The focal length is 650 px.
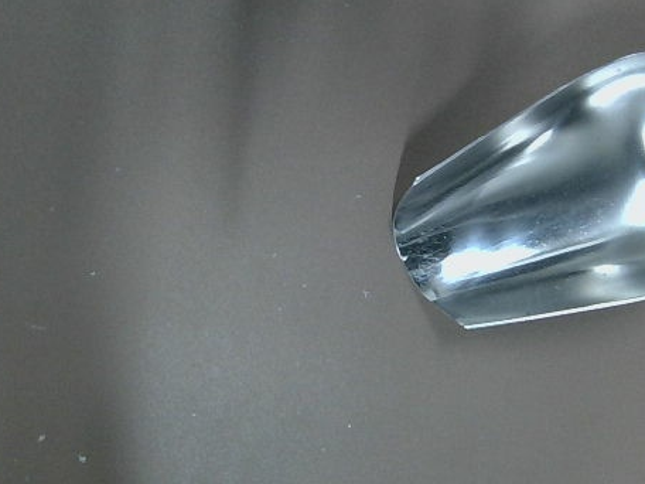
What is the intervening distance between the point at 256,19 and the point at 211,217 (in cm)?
8.1

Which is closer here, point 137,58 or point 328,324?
point 137,58

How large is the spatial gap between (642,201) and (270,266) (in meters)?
0.156

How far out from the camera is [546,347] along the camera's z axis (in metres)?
0.301

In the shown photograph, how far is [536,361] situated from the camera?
0.302 m

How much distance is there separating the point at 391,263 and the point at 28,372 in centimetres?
16.0

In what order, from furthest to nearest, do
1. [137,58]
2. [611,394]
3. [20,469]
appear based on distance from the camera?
[611,394], [20,469], [137,58]

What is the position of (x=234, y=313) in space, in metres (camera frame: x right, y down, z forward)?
(-0.038, 0.031, 0.282)

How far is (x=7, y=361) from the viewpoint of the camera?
0.276 m

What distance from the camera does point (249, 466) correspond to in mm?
296

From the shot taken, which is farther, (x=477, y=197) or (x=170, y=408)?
(x=170, y=408)

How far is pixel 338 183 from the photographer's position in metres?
0.276

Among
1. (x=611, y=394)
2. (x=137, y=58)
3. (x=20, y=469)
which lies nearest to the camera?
(x=137, y=58)

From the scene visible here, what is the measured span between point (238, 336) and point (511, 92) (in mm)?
157

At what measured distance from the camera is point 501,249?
26.9 centimetres

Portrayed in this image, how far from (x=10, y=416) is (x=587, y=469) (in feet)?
0.878

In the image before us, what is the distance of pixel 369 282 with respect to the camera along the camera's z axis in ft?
0.938

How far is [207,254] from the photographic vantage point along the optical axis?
0.276 m

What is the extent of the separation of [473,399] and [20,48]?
24.1 cm

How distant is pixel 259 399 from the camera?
0.290 m

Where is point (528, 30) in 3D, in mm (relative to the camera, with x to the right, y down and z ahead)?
(86, -89, 273)

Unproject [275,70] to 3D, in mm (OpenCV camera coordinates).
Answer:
(-19, -69, 265)

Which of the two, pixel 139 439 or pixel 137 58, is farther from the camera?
pixel 139 439
